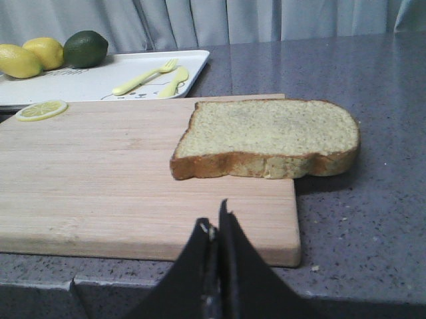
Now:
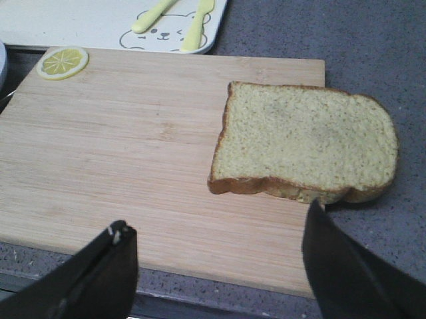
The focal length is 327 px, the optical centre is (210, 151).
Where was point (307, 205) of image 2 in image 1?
[275, 180]
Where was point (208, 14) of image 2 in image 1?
[182, 82]
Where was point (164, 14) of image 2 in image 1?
[143, 84]
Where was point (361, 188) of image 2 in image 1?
[326, 153]
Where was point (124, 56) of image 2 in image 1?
[102, 104]
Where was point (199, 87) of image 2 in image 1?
[169, 116]
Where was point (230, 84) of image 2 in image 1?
[197, 102]
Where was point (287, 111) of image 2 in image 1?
[250, 114]
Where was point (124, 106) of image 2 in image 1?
[94, 131]
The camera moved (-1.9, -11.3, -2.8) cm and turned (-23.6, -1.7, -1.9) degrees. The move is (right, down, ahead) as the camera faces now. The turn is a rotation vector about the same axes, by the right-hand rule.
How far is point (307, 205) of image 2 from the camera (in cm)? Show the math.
In image 1: (275, 180)
Lens distortion: small
Without the rotation = (275, 180) rotated by (23.6, 1.7, 1.9) degrees = (290, 44)
Disparity in y = 44 − 205 = -161 px
Pixels from centre = 44 − 151 = -107 px
Depth = (focal length × move down − pixels from centre × move ahead) ÷ disparity = (327 × (-11.3) − (-107) × (-2.8)) ÷ (-161) = (-3695.1 − 299.6) ÷ (-161) = -3994.7 ÷ (-161) = 24.8 cm
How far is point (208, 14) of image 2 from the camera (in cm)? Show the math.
In image 1: (182, 82)
Lens distortion: small
Without the rotation = (182, 82) rotated by (23.6, 1.7, 1.9) degrees = (193, -83)
Disparity in y = -83 − 14 = -97 px
Pixels from centre = -83 − 151 = -234 px
Depth = (focal length × move down − pixels from centre × move ahead) ÷ disparity = (327 × (-11.3) − (-234) × (-2.8)) ÷ (-97) = (-3695.1 − 655.2) ÷ (-97) = -4350.3 ÷ (-97) = 44.8 cm
